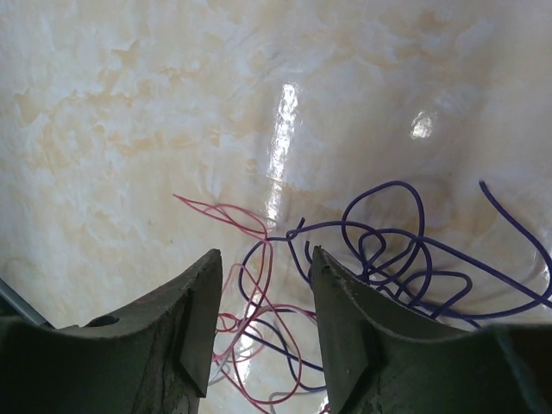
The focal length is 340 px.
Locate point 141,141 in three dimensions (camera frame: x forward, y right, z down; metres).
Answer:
(0.225, -0.089, -0.045)

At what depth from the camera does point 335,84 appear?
0.148 metres

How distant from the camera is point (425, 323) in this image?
0.072 meters

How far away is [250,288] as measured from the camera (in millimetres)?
205

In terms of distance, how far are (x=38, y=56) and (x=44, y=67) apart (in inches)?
0.41

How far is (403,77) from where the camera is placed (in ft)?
0.437

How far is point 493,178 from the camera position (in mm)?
126

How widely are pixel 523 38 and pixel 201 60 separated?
0.144 m

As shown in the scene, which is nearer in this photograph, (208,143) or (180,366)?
(180,366)

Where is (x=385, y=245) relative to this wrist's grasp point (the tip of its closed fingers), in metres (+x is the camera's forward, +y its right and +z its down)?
(0.004, 0.054, -0.004)

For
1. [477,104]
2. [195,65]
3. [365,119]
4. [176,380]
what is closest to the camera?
[176,380]

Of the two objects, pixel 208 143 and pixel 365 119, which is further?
pixel 208 143

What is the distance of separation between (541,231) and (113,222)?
26.7cm

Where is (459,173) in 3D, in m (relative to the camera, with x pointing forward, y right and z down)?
(0.131, 0.072, -0.014)

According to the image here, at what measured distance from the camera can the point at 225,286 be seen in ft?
0.709

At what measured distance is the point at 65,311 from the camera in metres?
0.355

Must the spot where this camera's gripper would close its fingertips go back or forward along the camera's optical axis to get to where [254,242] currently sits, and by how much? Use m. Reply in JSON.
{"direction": "forward", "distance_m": 0.045}

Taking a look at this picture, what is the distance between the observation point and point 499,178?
0.125 meters

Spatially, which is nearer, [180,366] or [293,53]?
[180,366]

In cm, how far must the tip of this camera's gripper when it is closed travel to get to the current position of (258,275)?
5.4

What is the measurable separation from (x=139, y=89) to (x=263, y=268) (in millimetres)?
138

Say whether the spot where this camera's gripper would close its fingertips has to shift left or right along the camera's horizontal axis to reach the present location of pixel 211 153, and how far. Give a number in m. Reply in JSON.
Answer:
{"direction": "left", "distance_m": 0.033}

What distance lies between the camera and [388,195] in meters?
0.148

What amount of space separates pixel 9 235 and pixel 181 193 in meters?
0.304

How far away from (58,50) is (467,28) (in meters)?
0.270

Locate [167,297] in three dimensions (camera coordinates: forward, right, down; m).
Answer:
(0.090, -0.029, 0.023)

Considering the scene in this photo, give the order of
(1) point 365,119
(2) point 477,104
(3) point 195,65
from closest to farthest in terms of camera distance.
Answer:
1. (2) point 477,104
2. (1) point 365,119
3. (3) point 195,65
